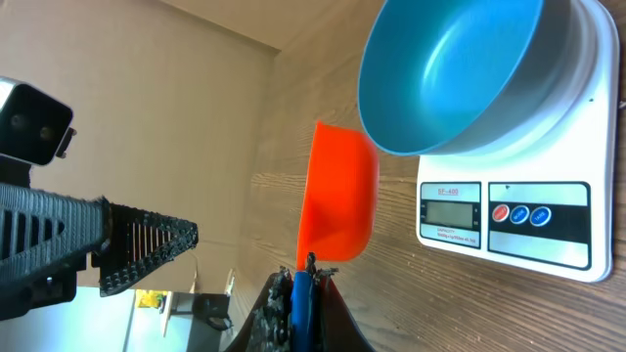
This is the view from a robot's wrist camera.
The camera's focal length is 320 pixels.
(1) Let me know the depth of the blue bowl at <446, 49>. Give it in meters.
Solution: Roughly 0.296 meters.
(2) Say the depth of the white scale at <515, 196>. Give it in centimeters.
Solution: Roughly 23.6 centimeters.
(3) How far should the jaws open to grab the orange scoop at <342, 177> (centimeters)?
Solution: Roughly 2.7 centimeters.
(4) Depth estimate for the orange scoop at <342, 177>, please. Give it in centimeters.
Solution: Roughly 12.0 centimeters.
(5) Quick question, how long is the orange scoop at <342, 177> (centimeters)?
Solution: Roughly 5.1 centimeters.
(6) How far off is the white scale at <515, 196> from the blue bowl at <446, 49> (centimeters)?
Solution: Roughly 14.8 centimeters.
